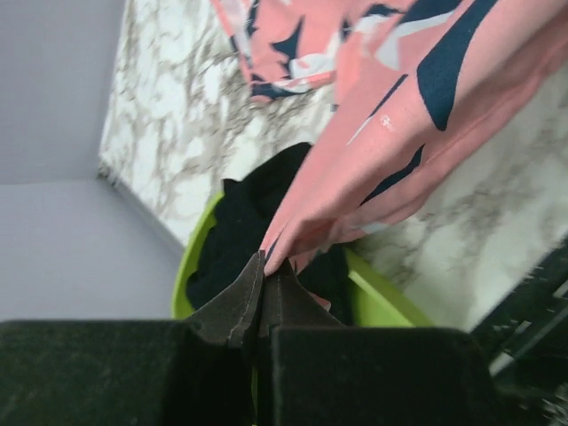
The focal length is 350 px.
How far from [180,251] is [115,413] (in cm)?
63.2

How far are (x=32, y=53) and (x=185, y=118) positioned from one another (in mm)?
263

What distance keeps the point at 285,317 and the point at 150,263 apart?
603 mm

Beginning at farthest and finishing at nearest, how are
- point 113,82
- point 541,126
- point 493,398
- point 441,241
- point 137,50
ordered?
1. point 113,82
2. point 137,50
3. point 441,241
4. point 541,126
5. point 493,398

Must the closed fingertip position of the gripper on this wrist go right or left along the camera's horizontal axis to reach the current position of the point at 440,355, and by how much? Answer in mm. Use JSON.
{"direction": "right", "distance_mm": 21}

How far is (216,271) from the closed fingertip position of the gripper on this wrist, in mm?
269

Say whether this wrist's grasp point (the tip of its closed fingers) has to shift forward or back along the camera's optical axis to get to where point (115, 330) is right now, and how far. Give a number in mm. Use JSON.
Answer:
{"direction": "back", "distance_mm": 115}

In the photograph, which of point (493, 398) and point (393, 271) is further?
point (393, 271)

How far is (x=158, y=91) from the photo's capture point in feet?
1.902

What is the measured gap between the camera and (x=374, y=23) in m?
0.350

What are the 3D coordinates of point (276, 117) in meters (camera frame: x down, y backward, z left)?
(-0.129, -0.450, 0.013)

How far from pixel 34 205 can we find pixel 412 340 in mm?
752

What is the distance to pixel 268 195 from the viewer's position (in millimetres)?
345

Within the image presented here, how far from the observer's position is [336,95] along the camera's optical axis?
1.289 feet

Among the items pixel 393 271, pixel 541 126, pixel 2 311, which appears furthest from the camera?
pixel 2 311

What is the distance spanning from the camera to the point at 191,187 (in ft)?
1.864

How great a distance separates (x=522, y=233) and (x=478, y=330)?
0.107 metres

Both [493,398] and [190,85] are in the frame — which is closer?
[493,398]

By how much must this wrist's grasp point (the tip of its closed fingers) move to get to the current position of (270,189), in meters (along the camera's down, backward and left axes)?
(-0.047, -0.201, 0.010)

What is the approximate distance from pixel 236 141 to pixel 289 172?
0.161 meters

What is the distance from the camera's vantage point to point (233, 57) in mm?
476

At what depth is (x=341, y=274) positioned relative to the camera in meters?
0.345

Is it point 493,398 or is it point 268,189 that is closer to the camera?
point 493,398

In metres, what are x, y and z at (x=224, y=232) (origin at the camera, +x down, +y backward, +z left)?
(0.016, -0.367, 0.065)

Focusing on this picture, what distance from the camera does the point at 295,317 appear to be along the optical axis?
0.079m

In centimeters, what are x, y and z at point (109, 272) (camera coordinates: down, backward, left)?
(9.0, -57.1, 29.2)

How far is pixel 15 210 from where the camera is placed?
59.3 cm
